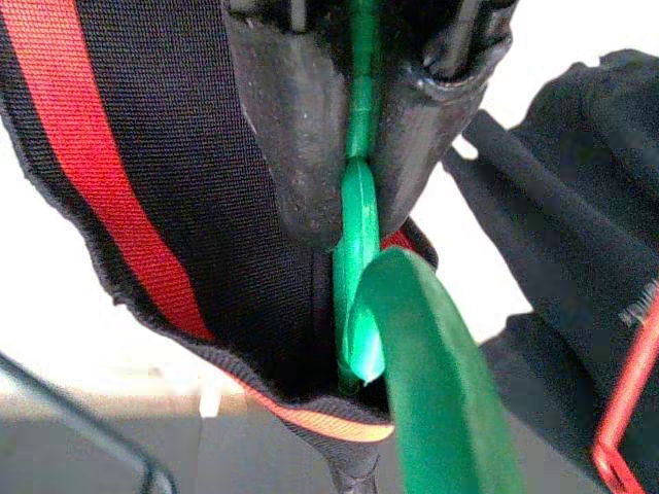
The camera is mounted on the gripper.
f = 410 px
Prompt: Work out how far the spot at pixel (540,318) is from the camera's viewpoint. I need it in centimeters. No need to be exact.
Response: 44 centimetres.

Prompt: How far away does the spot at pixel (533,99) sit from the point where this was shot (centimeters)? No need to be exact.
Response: 57 centimetres.

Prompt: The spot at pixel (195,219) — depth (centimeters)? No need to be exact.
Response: 10 centimetres.

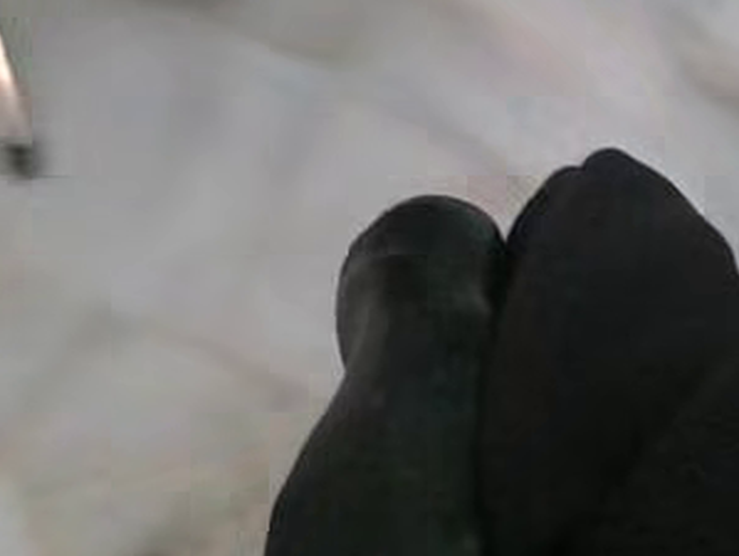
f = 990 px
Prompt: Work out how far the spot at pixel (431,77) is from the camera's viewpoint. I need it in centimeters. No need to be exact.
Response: 92 centimetres.

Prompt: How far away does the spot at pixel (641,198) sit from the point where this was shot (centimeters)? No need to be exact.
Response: 9 centimetres.

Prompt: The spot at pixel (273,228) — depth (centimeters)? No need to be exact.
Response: 88 centimetres.

